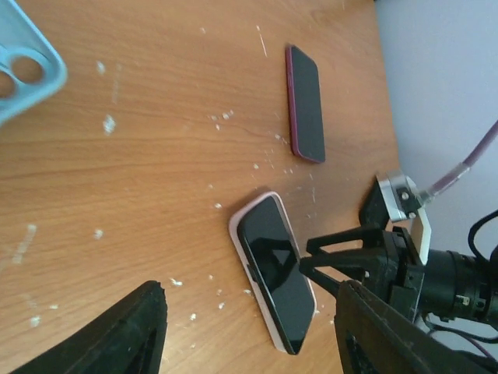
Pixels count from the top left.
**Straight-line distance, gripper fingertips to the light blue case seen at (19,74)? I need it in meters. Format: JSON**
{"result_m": 0.171}

